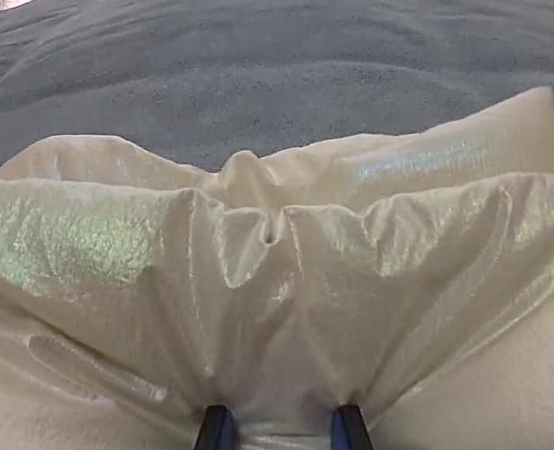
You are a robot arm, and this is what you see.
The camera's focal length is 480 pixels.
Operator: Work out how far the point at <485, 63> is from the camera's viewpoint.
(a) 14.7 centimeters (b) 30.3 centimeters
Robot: b
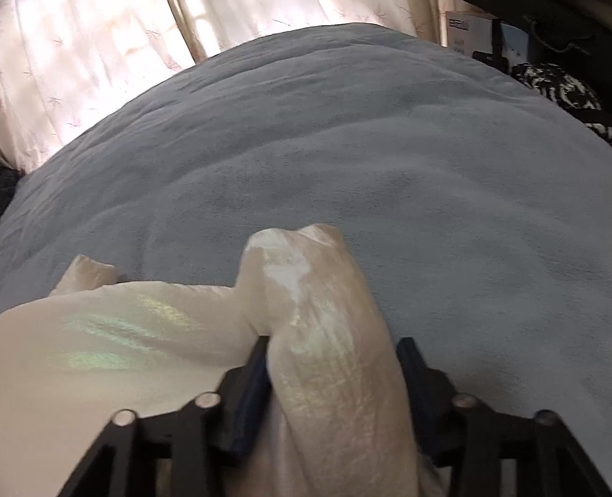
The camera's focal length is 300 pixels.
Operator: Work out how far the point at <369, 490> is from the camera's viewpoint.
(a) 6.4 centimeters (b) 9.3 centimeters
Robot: a
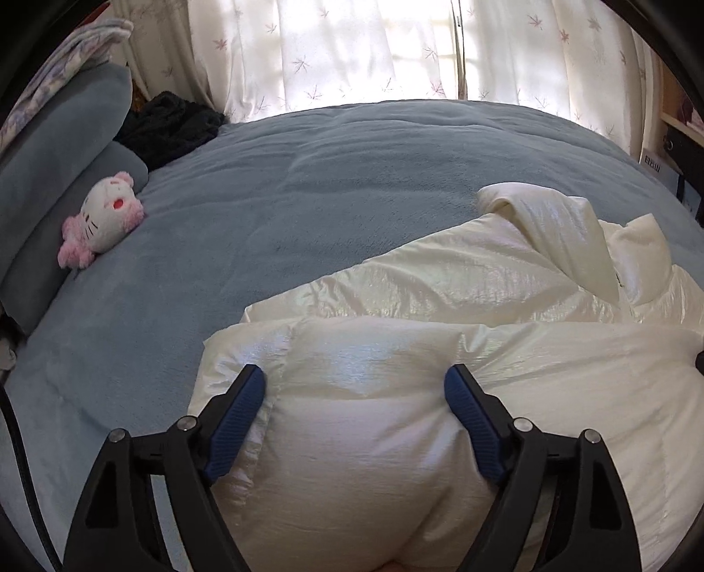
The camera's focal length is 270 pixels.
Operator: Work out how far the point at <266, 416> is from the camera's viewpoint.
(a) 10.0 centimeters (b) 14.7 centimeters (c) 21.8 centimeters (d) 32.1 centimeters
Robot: a
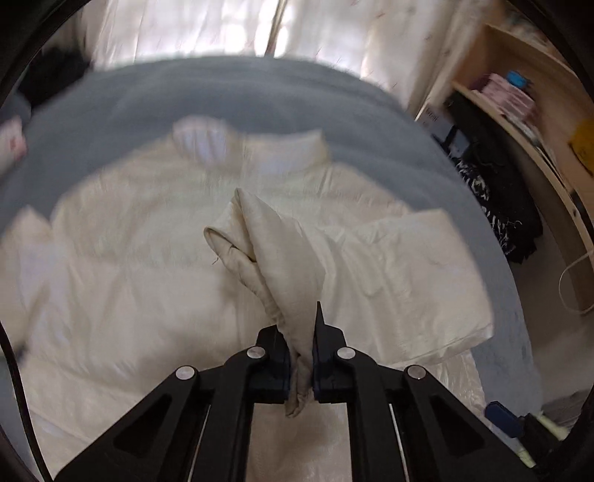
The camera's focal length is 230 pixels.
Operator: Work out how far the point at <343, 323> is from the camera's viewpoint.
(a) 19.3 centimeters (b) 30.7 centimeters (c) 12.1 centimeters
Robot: a
